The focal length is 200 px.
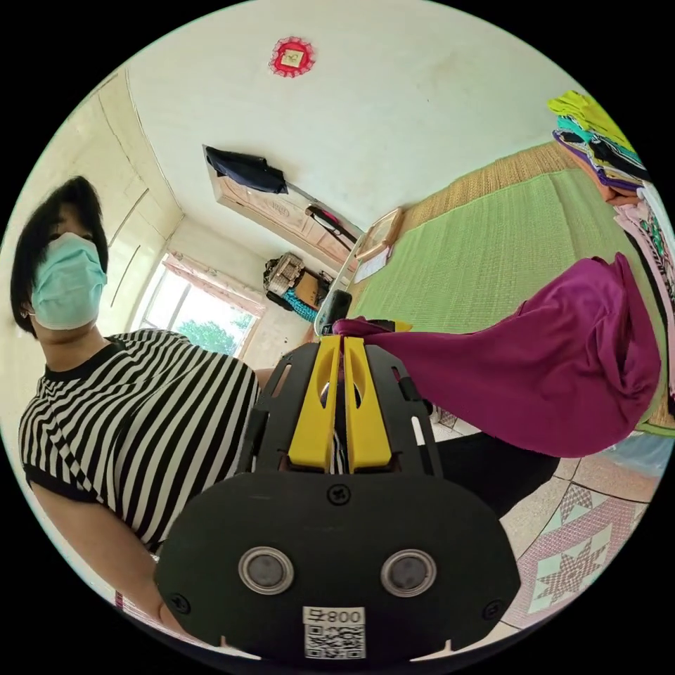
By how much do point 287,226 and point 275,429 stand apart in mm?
2710

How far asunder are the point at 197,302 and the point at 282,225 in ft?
8.196

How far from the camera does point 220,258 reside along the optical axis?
10.469ft

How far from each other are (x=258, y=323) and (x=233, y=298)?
2.337 ft

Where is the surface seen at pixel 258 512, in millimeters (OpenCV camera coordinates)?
(-22, 45, 38)

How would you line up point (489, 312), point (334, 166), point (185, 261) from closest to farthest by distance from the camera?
point (489, 312) → point (334, 166) → point (185, 261)

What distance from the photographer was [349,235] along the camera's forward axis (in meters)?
1.695

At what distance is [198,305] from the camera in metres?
3.346

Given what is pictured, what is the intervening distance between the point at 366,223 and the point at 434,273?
1.145 m

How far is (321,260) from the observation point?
8.776 ft

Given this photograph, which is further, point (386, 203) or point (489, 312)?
point (386, 203)

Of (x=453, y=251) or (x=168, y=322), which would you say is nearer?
(x=453, y=251)

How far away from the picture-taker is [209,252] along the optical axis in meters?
3.076

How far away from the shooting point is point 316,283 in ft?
11.043

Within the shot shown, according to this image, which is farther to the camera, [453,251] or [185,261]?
[185,261]

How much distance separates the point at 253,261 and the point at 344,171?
3022mm

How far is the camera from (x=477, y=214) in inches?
22.55

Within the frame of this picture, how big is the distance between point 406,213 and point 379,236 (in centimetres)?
26.8

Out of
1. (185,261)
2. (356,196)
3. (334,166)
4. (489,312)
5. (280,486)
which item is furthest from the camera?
(185,261)

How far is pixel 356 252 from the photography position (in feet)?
4.956

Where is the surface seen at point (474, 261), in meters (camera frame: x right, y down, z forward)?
(0.442, -0.268, 0.532)

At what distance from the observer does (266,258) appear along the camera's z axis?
11.587ft

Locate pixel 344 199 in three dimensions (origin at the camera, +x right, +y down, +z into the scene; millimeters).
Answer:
(31, -1146, 1336)
